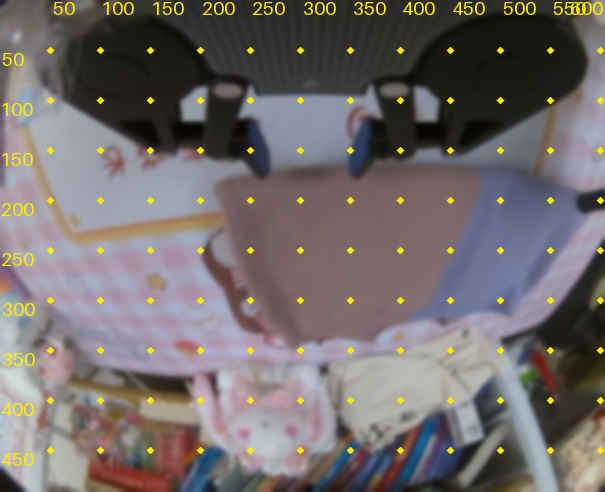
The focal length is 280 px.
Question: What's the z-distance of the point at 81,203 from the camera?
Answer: 197 millimeters

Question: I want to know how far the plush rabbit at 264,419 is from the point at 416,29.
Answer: 402 millimeters

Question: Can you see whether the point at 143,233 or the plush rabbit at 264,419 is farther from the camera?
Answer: the plush rabbit at 264,419

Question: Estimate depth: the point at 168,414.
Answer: 396 millimeters

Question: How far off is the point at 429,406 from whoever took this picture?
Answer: 410 millimeters

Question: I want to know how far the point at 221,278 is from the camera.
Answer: 274 millimeters

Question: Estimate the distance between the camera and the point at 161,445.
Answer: 370 millimeters

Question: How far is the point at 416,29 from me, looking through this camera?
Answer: 37 millimeters

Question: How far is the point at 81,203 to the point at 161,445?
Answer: 462 millimeters

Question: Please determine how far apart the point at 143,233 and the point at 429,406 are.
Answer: 508 millimeters

